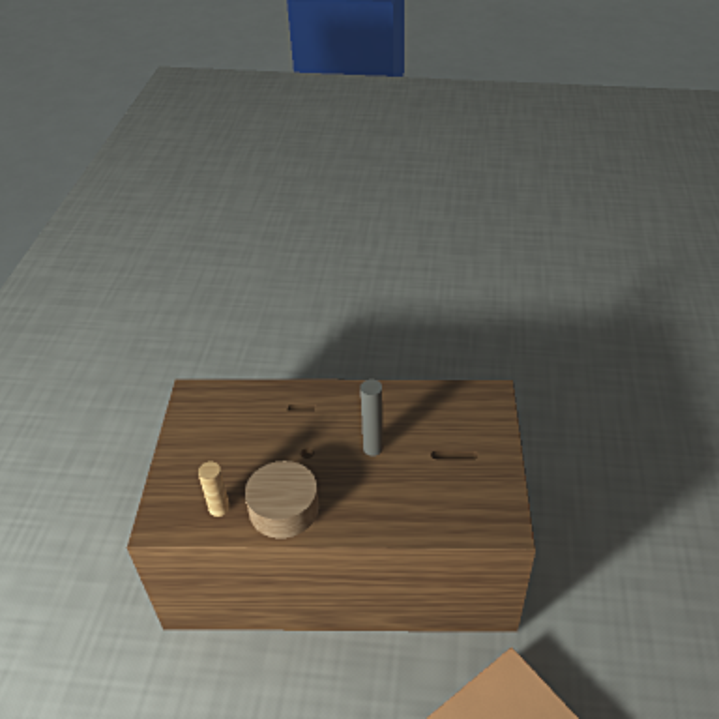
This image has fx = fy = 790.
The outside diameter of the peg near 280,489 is 3.2 centimetres.
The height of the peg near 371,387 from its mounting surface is 4.4 centimetres.
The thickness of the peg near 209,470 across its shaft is 0.9 centimetres.
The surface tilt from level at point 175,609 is 90°.
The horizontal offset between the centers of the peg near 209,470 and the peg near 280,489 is 3.0 centimetres.
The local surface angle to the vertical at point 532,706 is 90°.
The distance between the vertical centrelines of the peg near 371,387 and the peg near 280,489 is 5.4 centimetres.
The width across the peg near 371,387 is 1.0 centimetres.
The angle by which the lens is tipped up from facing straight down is 45°.
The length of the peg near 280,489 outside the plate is 1.5 centimetres.
